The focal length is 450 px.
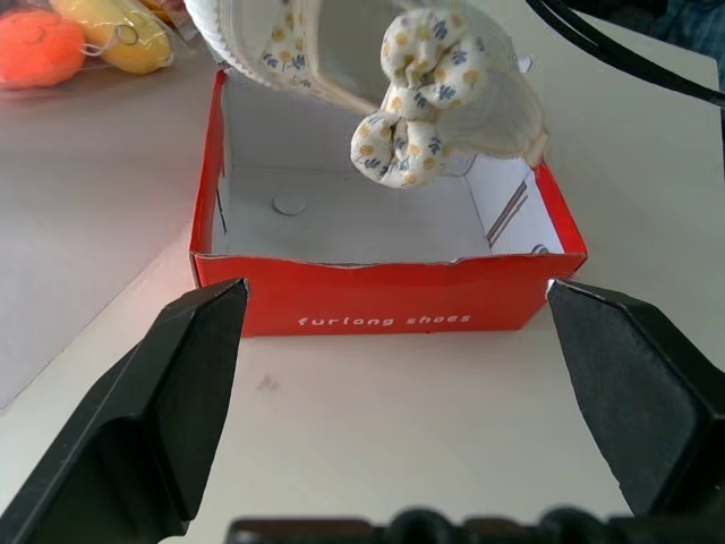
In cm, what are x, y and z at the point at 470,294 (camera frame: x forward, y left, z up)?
(22.4, -5.4, -1.1)

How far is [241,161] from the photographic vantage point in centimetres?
28.5

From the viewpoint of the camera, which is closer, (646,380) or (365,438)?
(646,380)

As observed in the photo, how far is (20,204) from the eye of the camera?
9.87 inches

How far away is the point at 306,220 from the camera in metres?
0.27

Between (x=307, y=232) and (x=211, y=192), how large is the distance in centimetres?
7.1

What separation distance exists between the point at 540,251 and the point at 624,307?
17.7cm

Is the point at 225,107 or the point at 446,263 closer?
the point at 446,263

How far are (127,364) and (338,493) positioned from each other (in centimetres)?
16.5

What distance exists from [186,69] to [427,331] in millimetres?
274

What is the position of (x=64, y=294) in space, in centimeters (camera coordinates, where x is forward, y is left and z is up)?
(22.7, 15.4, -1.1)

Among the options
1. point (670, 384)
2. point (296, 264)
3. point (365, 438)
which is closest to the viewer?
point (670, 384)

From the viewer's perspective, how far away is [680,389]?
0.06 metres

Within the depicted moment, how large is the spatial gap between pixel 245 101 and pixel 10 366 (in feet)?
0.58

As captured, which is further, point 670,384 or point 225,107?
point 225,107

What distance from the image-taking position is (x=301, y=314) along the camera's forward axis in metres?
0.22

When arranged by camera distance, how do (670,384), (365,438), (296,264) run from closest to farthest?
(670,384) → (296,264) → (365,438)

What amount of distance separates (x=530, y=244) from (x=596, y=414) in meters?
0.18

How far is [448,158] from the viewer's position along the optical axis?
0.496ft

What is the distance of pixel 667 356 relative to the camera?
66 millimetres

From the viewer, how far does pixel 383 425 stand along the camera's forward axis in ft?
0.74

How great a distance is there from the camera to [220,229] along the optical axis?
0.23 metres

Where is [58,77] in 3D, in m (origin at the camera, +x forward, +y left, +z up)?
(0.295, 0.204, 0.132)
